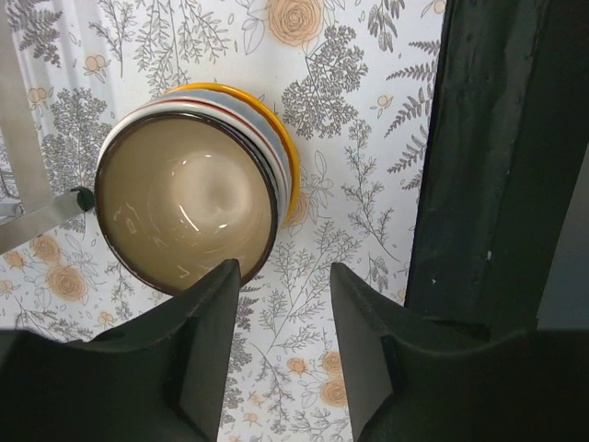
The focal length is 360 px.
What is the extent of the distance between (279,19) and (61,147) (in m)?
0.21

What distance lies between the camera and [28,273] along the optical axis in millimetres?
359

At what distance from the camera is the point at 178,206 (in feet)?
0.83

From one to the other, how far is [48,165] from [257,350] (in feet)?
0.86

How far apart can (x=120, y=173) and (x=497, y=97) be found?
0.903 ft

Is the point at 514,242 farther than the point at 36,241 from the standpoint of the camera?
No

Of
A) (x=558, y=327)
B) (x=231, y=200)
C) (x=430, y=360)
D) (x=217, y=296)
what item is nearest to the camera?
(x=430, y=360)

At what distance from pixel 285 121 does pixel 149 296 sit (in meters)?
0.22

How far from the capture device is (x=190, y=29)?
0.27 meters

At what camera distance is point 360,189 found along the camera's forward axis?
0.30 metres

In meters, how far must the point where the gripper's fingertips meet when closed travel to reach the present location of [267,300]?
0.21

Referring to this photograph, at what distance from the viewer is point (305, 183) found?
307 mm

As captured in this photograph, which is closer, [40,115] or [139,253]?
[139,253]

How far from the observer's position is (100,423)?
0.05 m

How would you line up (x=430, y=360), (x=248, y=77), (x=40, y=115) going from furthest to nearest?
1. (x=40, y=115)
2. (x=248, y=77)
3. (x=430, y=360)

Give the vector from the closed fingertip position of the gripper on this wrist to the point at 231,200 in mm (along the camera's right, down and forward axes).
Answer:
(-38, -35, 103)

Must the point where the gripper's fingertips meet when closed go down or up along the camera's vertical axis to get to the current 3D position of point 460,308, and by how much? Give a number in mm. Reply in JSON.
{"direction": "down", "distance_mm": 62}

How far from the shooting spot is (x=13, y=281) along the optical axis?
1.194 feet

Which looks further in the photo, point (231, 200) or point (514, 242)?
point (514, 242)

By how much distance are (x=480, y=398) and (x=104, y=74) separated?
1.084 ft

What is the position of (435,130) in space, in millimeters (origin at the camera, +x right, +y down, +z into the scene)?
(118, -75, 286)

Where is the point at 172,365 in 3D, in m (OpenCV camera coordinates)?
(-0.021, 0.026, 0.066)

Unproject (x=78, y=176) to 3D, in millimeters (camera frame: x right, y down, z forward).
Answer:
(-186, -43, 319)

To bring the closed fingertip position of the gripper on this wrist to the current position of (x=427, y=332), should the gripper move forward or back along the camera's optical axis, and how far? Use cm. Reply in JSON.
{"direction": "back", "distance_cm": 7.3}

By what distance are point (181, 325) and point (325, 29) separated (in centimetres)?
25.3

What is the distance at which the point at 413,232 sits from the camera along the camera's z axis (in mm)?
315

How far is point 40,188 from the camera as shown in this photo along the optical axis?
264 millimetres
